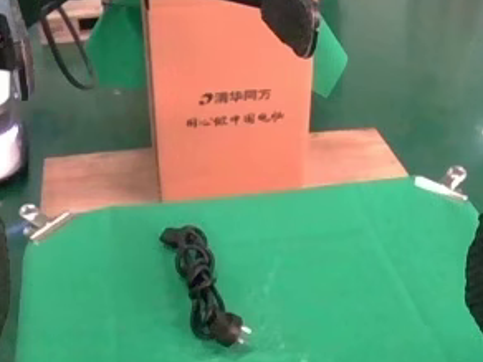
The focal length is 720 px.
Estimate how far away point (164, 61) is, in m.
1.712
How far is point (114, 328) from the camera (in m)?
0.802
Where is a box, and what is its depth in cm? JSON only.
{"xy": [229, 78], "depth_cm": 176.1}
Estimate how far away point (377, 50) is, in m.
3.141
